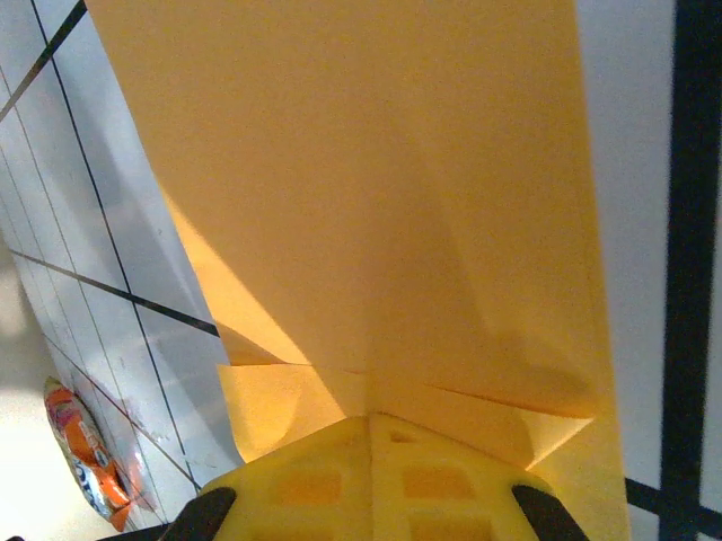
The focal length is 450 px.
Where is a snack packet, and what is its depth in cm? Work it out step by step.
Position in the image: (90, 457)
Edge pixels: (69, 464), (104, 445)
Span in the image = sqrt((104 - 69)^2 + (464 - 445)^2) = 40 px
Real span: about 3.8 cm
Depth = focal length * real span / span in the image = 450 * 3.8 / 40 = 42.8 cm
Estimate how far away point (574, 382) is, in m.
0.060
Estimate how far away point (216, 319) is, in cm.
13.1
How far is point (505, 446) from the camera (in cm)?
7.2
